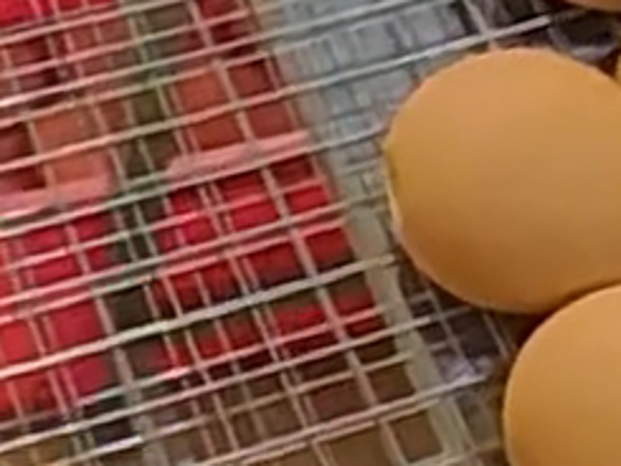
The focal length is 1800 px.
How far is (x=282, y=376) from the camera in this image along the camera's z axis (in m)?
0.628

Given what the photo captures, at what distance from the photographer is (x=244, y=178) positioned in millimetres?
673

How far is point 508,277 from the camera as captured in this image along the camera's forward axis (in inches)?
24.63

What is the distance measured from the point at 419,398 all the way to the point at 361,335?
3.1 centimetres

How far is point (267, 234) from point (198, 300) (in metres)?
0.037

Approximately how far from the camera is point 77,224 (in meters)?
0.649

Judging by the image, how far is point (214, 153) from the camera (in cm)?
68.0

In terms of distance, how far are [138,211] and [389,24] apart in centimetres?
13.5

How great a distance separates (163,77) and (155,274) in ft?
0.276

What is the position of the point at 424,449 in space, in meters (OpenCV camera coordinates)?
(0.039, 0.075, 0.631)

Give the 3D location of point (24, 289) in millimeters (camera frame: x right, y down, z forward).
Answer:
(-101, 20, 634)

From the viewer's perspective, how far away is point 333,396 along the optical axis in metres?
0.628

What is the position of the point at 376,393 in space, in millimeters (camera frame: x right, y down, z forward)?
(23, 56, 632)

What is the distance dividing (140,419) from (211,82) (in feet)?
0.476

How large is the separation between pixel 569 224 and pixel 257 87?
0.457 feet

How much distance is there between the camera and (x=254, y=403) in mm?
621

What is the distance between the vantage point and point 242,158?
2.226 feet

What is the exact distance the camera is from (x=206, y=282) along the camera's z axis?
649 millimetres
